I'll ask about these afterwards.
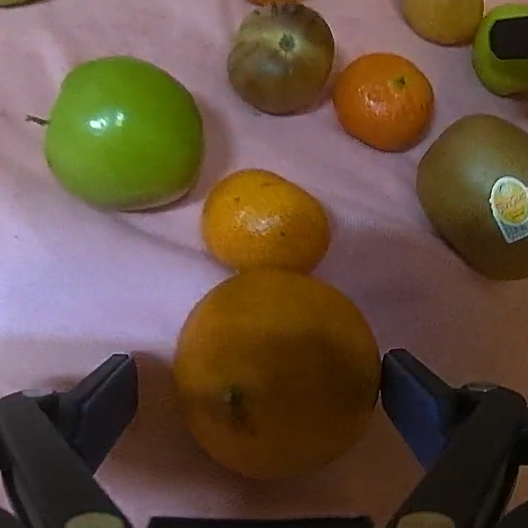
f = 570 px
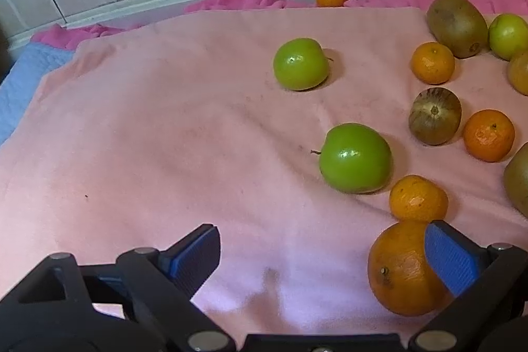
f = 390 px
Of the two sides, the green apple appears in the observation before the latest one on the left.
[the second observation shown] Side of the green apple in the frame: right.
